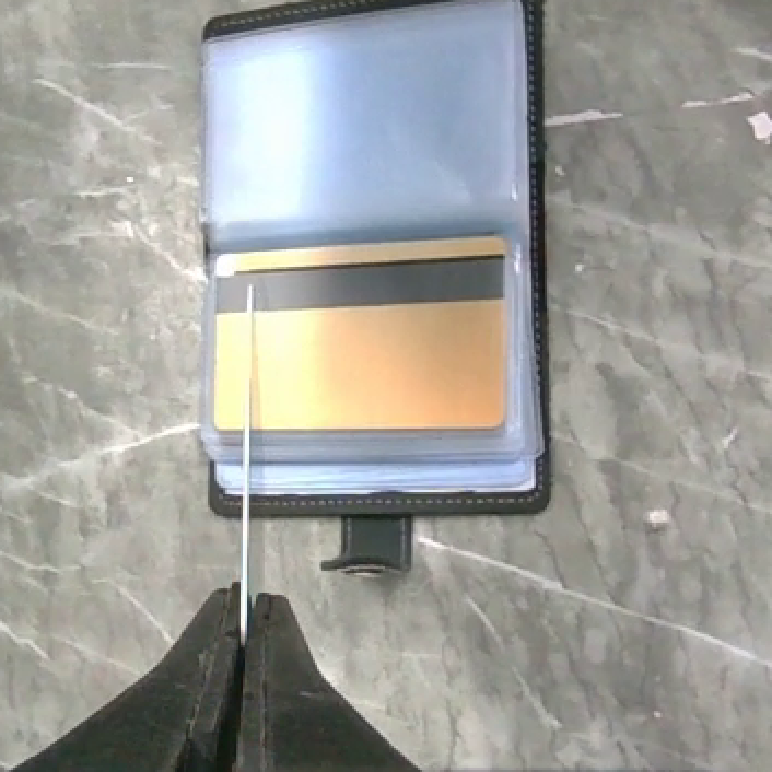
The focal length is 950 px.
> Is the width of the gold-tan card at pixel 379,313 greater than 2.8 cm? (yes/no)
yes
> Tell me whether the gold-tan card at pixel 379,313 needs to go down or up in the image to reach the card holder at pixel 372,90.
up
